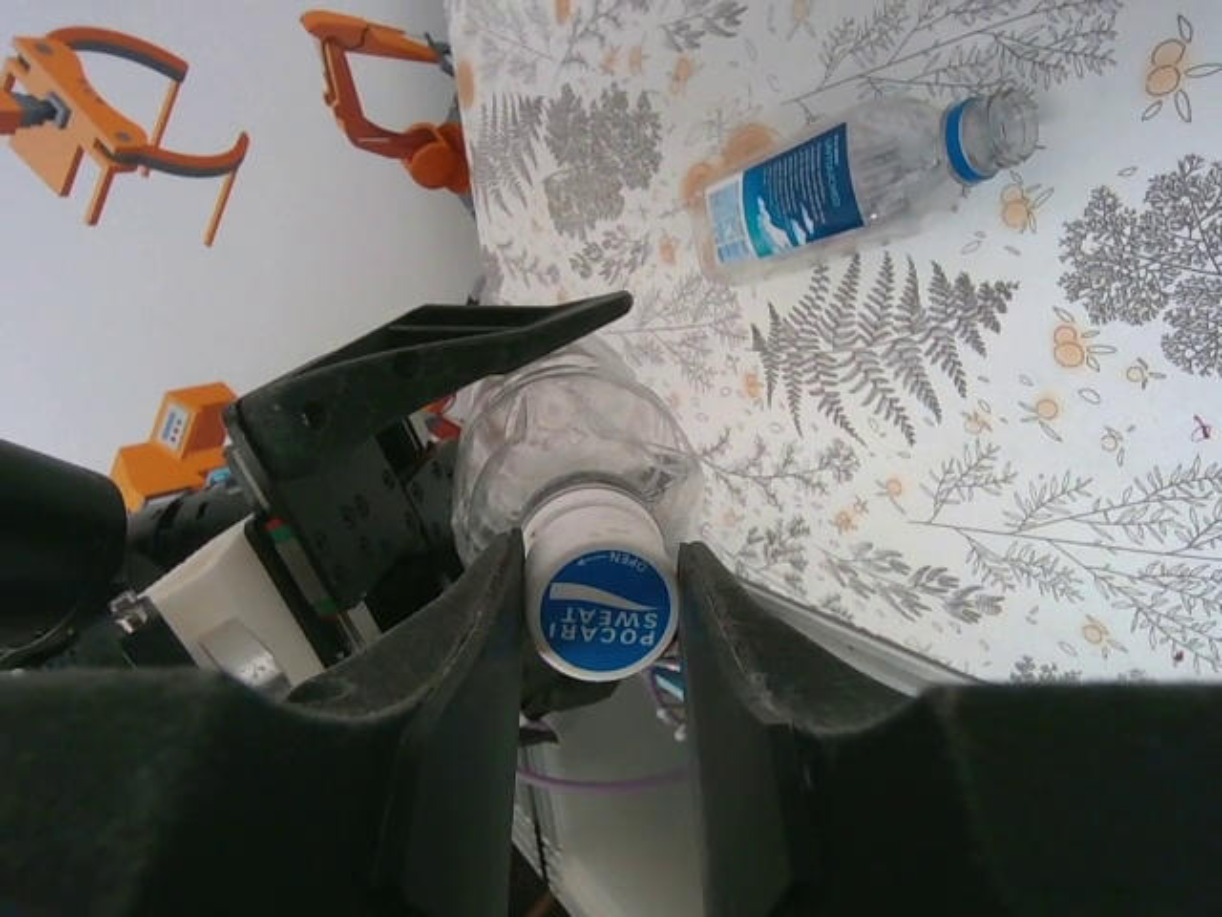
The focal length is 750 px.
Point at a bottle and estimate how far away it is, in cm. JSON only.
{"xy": [854, 182], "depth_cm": 29.2}
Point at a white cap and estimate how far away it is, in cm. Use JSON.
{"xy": [600, 574], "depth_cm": 13.6}
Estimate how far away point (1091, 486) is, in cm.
29.9
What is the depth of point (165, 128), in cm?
61.6
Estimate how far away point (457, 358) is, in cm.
21.5
